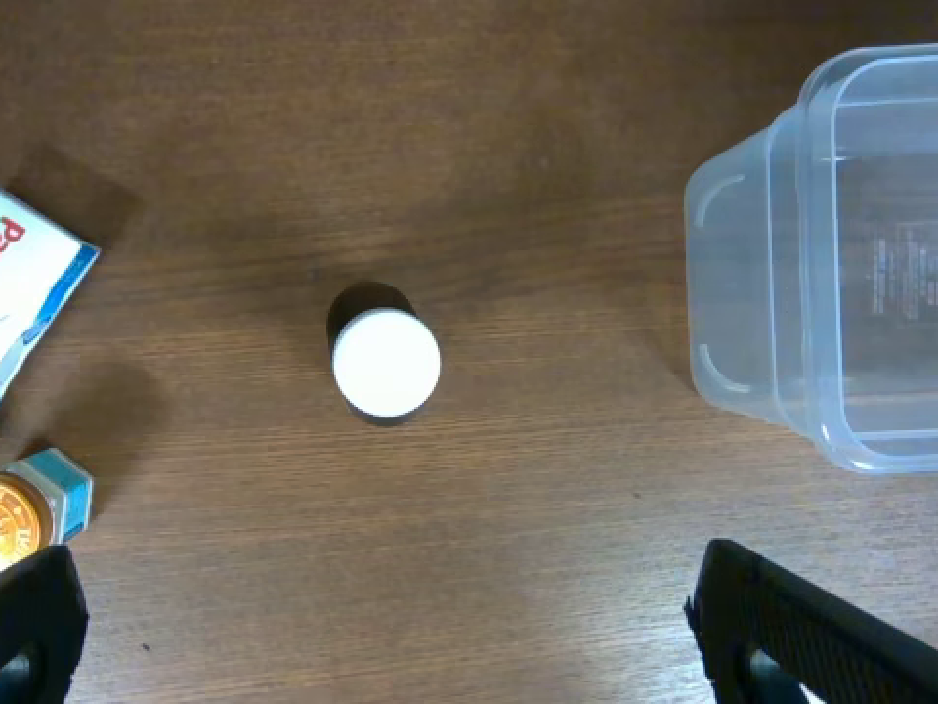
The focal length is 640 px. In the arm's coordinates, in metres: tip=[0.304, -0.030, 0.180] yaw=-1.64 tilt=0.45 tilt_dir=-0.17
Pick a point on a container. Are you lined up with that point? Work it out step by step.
Container: pixel (886, 176)
Spot straight below the gripper: (372, 425)
Offset right in the picture ≈ 0.242 m
Offset up in the picture ≈ 0.118 m
Picture right, in the arm's axes = (cos(yaw), sin(yaw)) = (cos(-1.64), sin(-1.64)) = (-0.069, -0.998)
Picture up, in the arm's axes = (-sin(yaw), cos(yaw)) = (0.998, -0.069)
Move = offset right × picture right + offset up × picture up = 0.242 × (-0.069, -0.998) + 0.118 × (0.998, -0.069) = (0.101, -0.250) m
New position = tip + move = (0.304, -0.030) + (0.101, -0.250) = (0.405, -0.280) m
Distance to move = √(0.101² + (-0.250)²) = 0.270 m
Lined up (within 0.02 m)? 0.270 ≥ 0.02, so no
